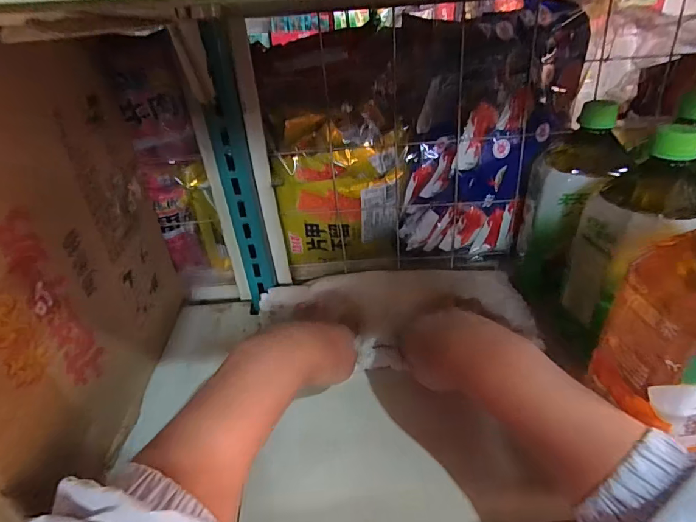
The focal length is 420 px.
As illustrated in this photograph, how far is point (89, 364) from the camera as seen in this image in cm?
30.6

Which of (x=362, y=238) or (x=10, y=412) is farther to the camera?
(x=362, y=238)

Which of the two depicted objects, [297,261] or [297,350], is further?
[297,261]

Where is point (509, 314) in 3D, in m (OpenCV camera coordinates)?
(0.165, 0.054, 0.430)

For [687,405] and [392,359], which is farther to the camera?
[392,359]

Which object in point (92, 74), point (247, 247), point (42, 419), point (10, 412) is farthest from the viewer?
point (247, 247)

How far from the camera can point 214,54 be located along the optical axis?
366 mm

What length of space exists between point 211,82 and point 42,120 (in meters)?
0.14

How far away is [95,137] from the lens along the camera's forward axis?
335 mm

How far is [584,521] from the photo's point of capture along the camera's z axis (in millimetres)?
231

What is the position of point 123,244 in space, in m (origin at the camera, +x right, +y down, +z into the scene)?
(-0.198, -0.014, 0.371)

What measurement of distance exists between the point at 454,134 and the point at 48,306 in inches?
15.51

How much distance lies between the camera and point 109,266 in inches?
13.53

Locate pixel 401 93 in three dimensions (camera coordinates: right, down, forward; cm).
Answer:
(5.8, -18.2, 45.8)

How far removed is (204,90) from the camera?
0.35m

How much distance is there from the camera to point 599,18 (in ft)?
1.86

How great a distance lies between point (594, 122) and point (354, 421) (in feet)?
1.15

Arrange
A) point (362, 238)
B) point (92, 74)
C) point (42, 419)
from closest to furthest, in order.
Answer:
point (42, 419), point (92, 74), point (362, 238)

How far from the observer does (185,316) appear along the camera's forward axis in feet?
1.63

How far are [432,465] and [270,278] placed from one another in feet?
0.89

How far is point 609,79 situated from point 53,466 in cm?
74.4

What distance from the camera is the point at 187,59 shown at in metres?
0.33

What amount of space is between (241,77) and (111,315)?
0.801ft
